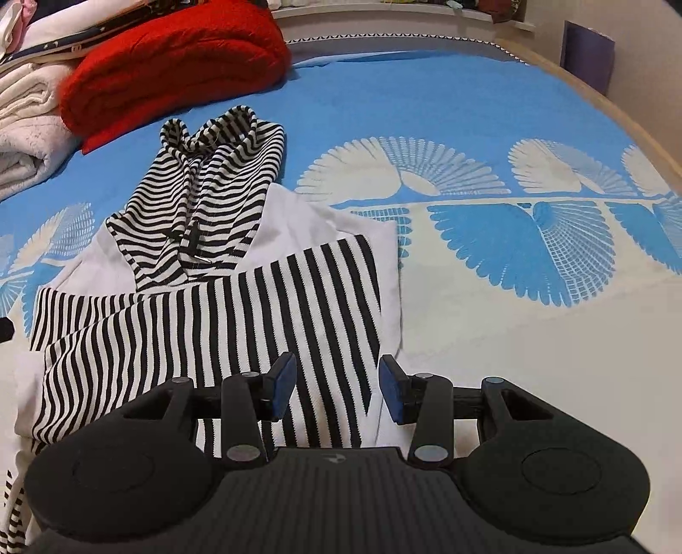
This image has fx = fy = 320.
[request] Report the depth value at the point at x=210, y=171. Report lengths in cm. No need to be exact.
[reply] 39
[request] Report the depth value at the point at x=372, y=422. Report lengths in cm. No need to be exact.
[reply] 21
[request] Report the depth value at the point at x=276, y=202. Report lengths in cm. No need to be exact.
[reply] 32
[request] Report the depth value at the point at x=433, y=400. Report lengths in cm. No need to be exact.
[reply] 8
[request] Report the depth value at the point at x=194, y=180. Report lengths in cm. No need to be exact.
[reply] 39
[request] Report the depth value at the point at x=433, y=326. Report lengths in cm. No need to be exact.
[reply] 26
